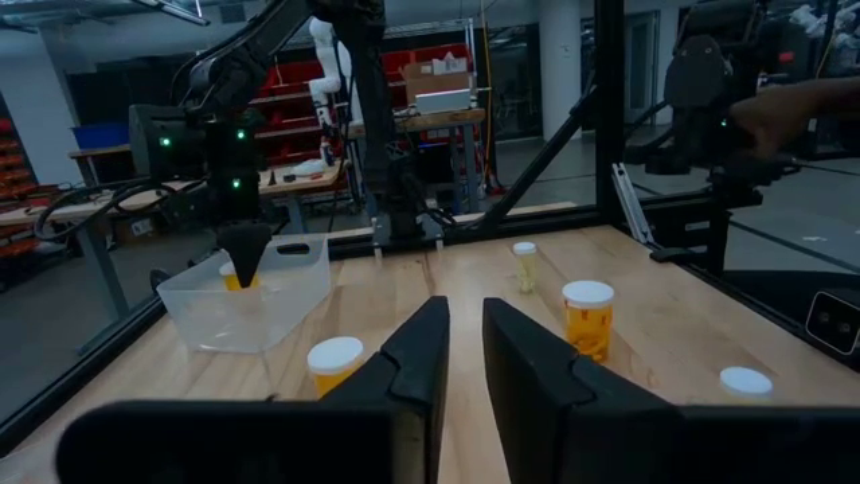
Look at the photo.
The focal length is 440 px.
[request] What planar move lines the claw up with the white cap near (332, 356), no forward motion? Report lengths in cm.
[reply] Left by 9.1 cm / down by 14.6 cm.
[request] How far does the TCP still need to travel forward to reach the level of the white cap near (332, 356)? Report lengths in cm.
[reply] Approx. 19.8 cm.
